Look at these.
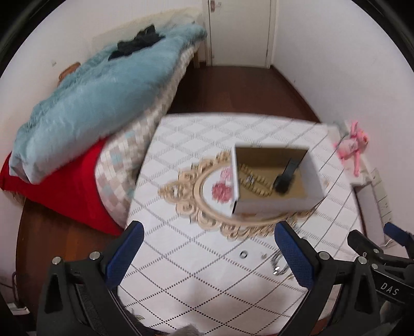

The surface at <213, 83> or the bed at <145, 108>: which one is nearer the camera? bed at <145, 108>
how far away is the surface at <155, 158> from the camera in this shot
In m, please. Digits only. 0.392
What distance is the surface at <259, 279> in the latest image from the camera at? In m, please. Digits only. 0.232
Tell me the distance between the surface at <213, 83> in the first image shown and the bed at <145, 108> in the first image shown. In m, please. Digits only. 1.315
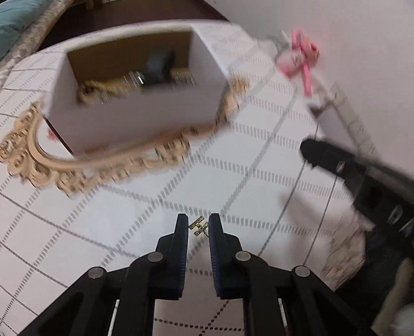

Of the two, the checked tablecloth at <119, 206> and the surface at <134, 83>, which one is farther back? surface at <134, 83>
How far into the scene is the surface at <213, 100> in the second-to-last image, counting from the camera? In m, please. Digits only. 1.317
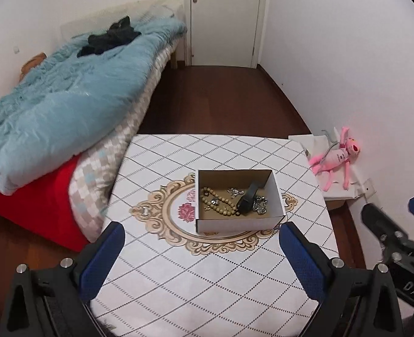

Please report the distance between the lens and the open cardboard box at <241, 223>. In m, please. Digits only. 0.357
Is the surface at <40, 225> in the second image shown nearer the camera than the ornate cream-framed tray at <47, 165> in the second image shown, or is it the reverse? surface at <40, 225> in the second image shown
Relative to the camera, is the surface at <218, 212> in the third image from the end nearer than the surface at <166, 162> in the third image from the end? Yes.
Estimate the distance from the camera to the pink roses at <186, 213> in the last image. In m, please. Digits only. 0.420
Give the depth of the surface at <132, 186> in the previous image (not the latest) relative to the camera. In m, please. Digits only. 0.186
